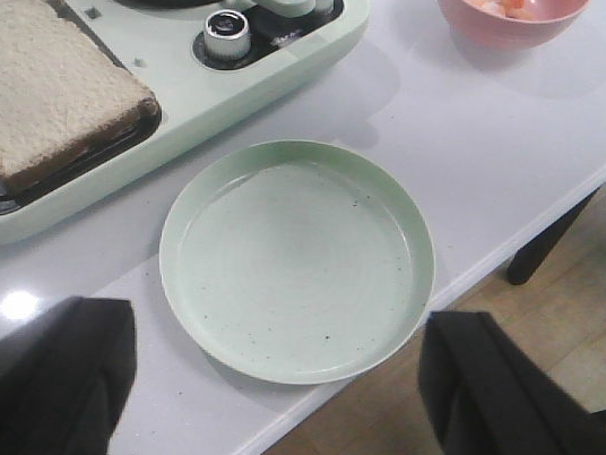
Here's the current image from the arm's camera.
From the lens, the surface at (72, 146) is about 13.5 inches away.
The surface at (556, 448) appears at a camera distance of 3.0 inches.
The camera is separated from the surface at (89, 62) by 14.7 inches.
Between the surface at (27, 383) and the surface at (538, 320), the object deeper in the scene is the surface at (538, 320).
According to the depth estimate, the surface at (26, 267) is 14.8 inches from the camera.
